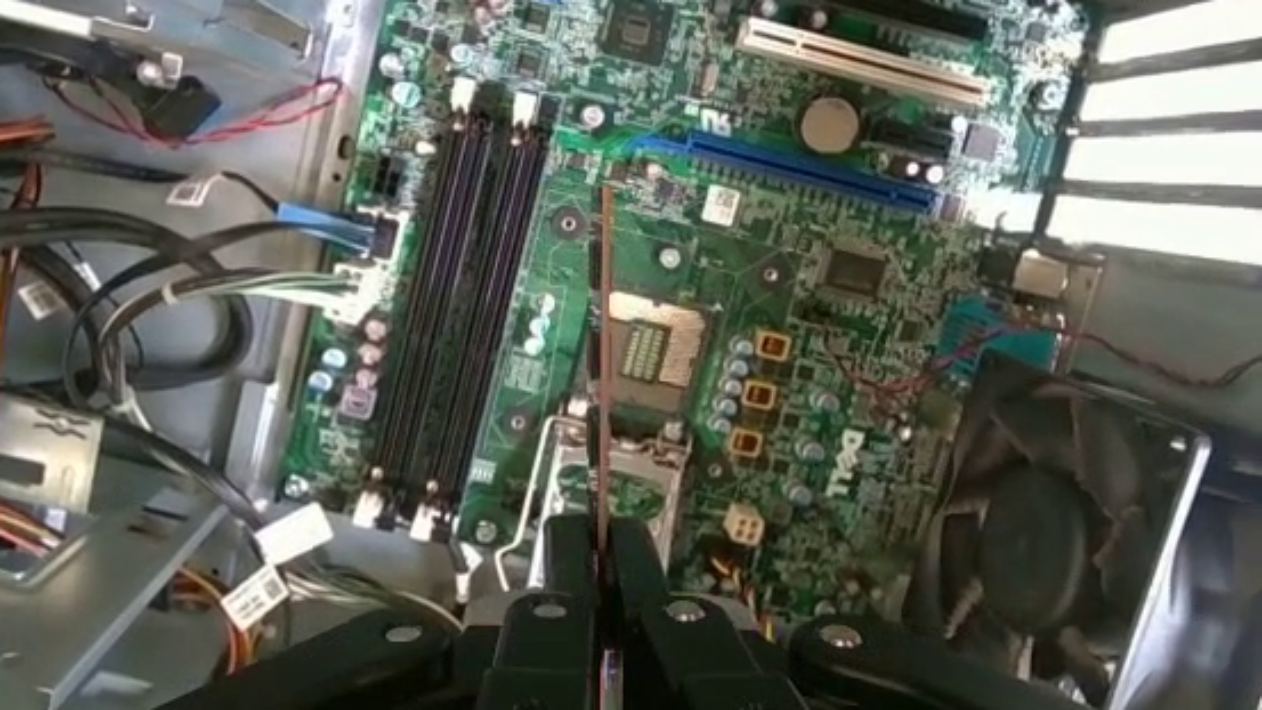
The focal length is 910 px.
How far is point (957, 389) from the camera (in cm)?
33.3
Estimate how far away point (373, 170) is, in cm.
31.4
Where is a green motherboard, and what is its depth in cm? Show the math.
Pixel: (802, 103)
Opposite edges: (357, 161), (969, 330)
Size in pixels = sqrt((969 - 357)^2 + (330 - 161)^2) = 635 px
Real size ≈ 23.0 cm
Depth = focal length * real size / size in pixels = 910 * 23.0 / 635 = 33.0 cm
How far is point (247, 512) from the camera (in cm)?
30.6
